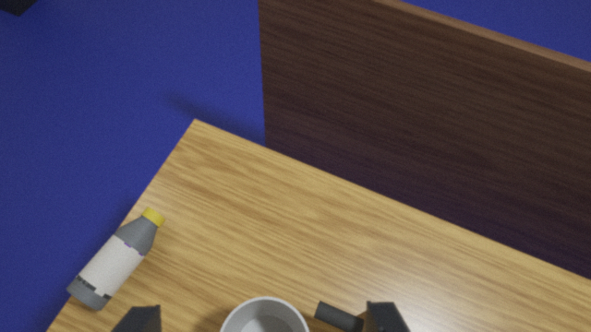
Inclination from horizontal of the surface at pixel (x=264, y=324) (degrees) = 0
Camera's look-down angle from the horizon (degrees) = 62
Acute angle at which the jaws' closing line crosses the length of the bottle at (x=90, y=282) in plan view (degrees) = 58
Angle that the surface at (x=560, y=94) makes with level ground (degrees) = 90
